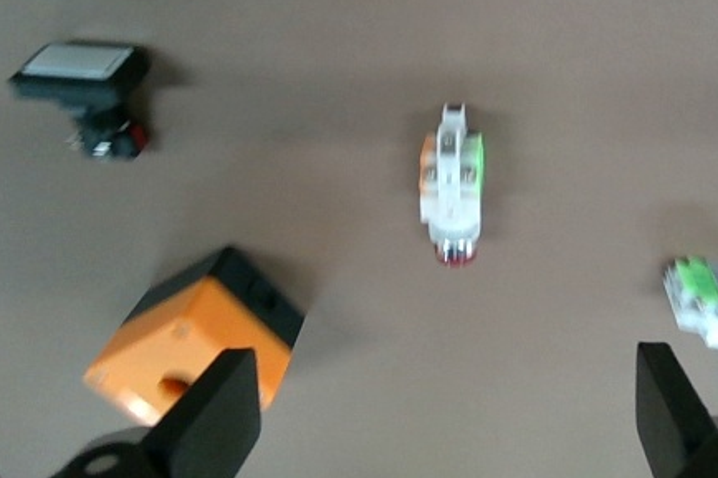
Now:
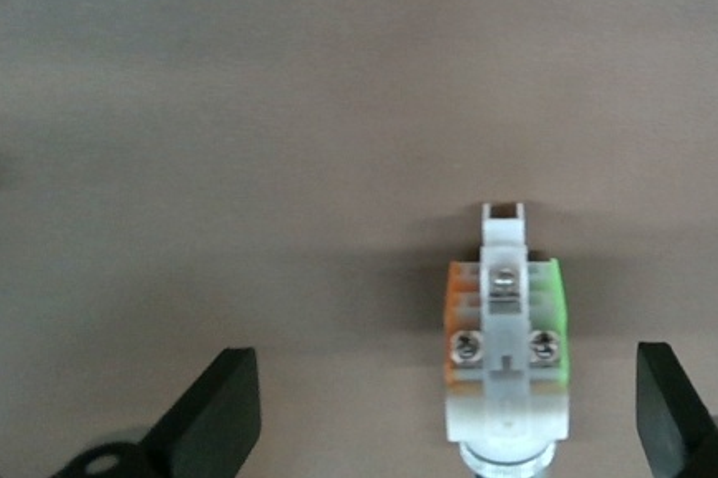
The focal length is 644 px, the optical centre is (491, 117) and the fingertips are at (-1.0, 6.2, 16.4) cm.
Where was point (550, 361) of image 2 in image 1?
[470, 182]
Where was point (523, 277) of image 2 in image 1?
[458, 138]
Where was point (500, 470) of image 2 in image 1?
[447, 237]
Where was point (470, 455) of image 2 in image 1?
[432, 228]
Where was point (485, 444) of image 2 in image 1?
[439, 222]
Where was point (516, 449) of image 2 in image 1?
[455, 226]
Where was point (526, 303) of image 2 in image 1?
[459, 150]
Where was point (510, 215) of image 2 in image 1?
[457, 109]
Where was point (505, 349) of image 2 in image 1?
[448, 174]
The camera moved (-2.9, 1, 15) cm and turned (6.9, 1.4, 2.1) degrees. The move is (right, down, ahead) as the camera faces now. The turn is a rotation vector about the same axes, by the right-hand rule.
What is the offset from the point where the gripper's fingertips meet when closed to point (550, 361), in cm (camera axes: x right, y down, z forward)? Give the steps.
Match in image 1: (470, 182)
Lens distortion: small
Corrected for the turn = (470, 182) rotated by (-6.9, -1.4, -2.1) degrees = (458, 263)
Parallax in y = 263 − 361 = -98 px
Pixels from centre = 263 − 117 = 146 px
Depth = (focal length × move down − pixels from centre × move ahead) / parallax = (644 × 1 − 146 × 15) / (-98) = (644 − 2190) / (-98) = -1546 / (-98) = 15.8 cm
Right of the camera = (x − centre x) × depth / focal length = (550 − 491) × 15.8 / 644 = 1.4 cm
Down from the camera = (y − centre y) × depth / focal length = (361 − 117) × 15.8 / 644 = 6.0 cm
Offset = (right, down, depth) − fingertips = (1.4, 6.0, 15.8) − (-1.0, 6.2, 16.4) = (2.4, -0.2, -0.6) cm
Would closing now pinch that exact spot? maybe
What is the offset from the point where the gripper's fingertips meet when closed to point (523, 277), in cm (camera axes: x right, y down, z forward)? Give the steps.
Match in image 1: (458, 138)
Lens distortion: small
Corrected for the turn = (458, 138) rotated by (-6.9, -1.4, -2.1) degrees = (444, 218)
Parallax in x = 444 − 523 = -79 px
Pixels from centre = 444 − 491 = -47 px
Depth = (focal length × move right − pixels from centre × move ahead) / parallax = (644 × (-2.9) − (-47) × 15) / (-79) = (-1867.6 − (-705)) / (-79) = -1162.6 / (-79) = 14.7 cm
Right of the camera = (x − centre x) × depth / focal length = (523 − 491) × 14.7 / 644 = 0.7 cm
Down from the camera = (y − centre y) × depth / focal length = (277 − 117) × 14.7 / 644 = 3.7 cm
Offset = (right, down, depth) − fingertips = (0.7, 3.7, 14.7) − (-1.0, 6.2, 16.4) = (1.7, -2.5, -1.7) cm
Would closing now pinch that exact spot? no
